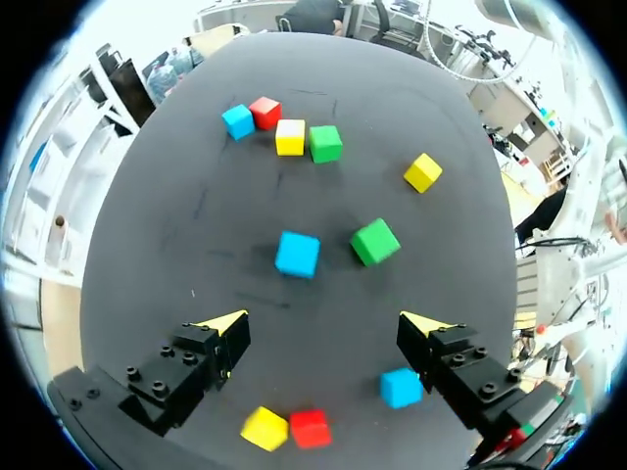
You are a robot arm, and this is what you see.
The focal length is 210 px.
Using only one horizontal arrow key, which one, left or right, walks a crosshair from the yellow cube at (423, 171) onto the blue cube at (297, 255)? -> Left.
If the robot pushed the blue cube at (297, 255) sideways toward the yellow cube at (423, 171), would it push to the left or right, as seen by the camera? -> Right.
